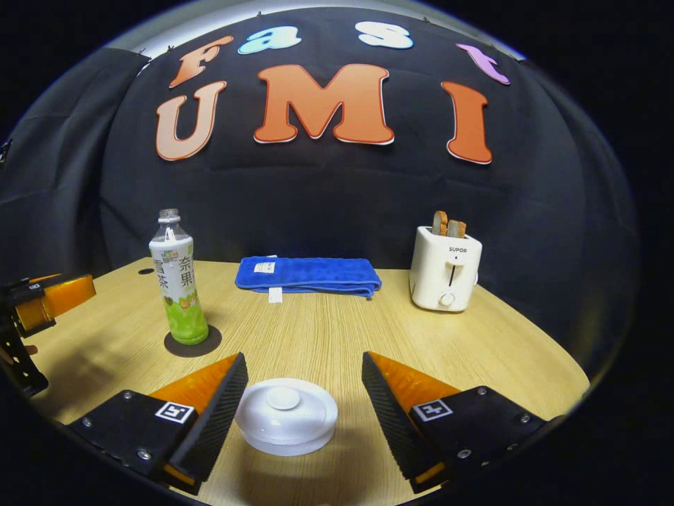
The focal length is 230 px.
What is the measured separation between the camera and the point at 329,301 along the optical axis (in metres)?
0.470

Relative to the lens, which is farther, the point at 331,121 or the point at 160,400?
the point at 331,121

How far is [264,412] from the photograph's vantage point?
118mm

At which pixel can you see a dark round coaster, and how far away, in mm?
(210, 344), 263 mm

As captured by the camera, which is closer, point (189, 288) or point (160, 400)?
point (160, 400)

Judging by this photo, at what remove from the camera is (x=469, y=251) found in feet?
1.250

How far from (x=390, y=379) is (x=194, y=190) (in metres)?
0.728

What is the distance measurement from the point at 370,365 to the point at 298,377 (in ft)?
0.487

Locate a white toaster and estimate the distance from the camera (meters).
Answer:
[446, 270], 0.403 meters

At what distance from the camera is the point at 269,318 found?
37.3cm

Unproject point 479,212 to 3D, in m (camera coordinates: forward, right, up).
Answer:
(0.586, 0.449, 0.142)

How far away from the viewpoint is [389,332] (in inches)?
13.96

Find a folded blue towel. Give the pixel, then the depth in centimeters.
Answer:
(307, 274), 55.1 centimeters

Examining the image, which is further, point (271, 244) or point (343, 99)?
point (271, 244)

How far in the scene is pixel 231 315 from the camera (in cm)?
36.5

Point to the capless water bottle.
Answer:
(177, 281)

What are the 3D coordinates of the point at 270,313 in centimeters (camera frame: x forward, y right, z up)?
(39.4, -12.2, -12.8)

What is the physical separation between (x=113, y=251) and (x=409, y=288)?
3.253 ft

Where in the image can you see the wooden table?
(412,351)

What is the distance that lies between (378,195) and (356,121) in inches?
9.52

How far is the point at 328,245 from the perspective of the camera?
655 mm

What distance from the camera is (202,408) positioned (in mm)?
62
